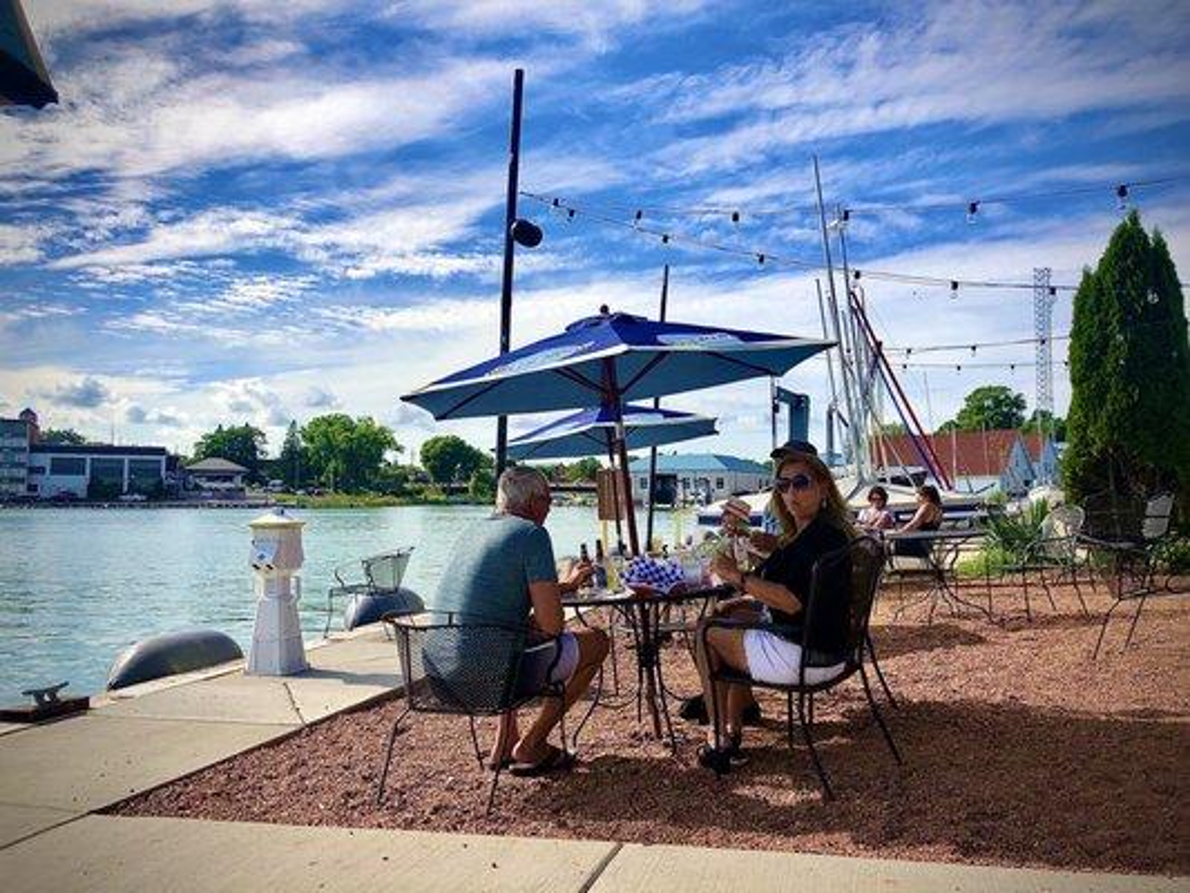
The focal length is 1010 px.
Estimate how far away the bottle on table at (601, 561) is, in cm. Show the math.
Opposite edges: (597, 539), (602, 589)
Real size ≈ 26.1 cm
Apparent size = √((602 − 597)² + (589 − 539)²) = 50 px
Depth = focal length × real size / apparent size = 1010 × 26.1 / 50 = 527.2 cm
